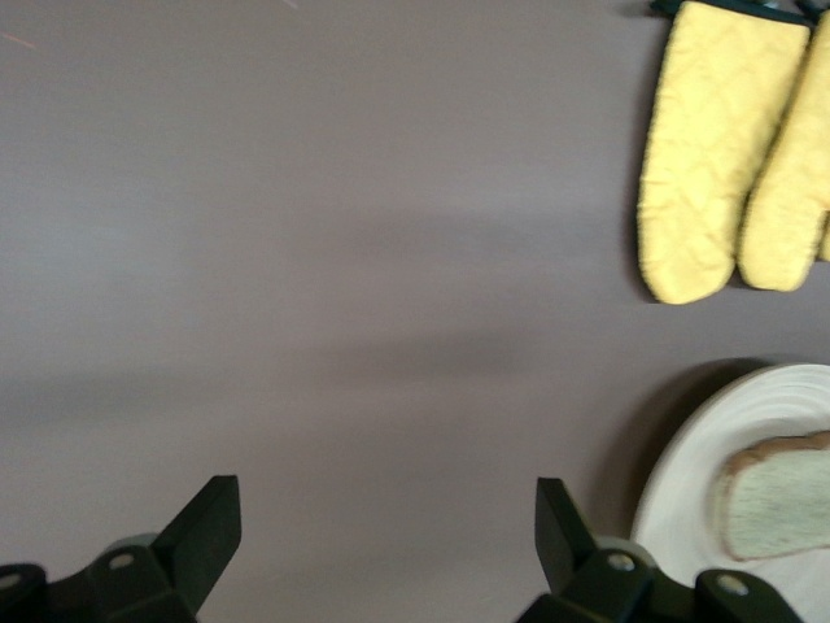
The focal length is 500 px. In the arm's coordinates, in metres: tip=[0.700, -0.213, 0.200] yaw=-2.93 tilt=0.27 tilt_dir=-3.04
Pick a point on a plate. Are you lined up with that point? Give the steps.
Plate: pixel (780, 401)
Spot straight below the gripper: (329, 375)
Offset right in the image ≈ 0.397 m
Offset up in the image ≈ -0.053 m
Image right, in the arm's axes = (cos(yaw), sin(yaw)) = (cos(-2.93), sin(-2.93)) = (-0.978, -0.210)
Image up, in the arm's axes = (-sin(yaw), cos(yaw)) = (0.210, -0.978)
Move = offset right × image right + offset up × image up = 0.397 × (-0.978, -0.210) + (-0.053) × (0.210, -0.978) = (-0.399, -0.032) m
Goal = tip + move = (0.700, -0.213) + (-0.399, -0.032) = (0.301, -0.245) m
Length of the move = √((-0.399)² + (-0.032)²) = 0.400 m
Lined up (within 0.02 m)? 0.400 ≥ 0.02, so no
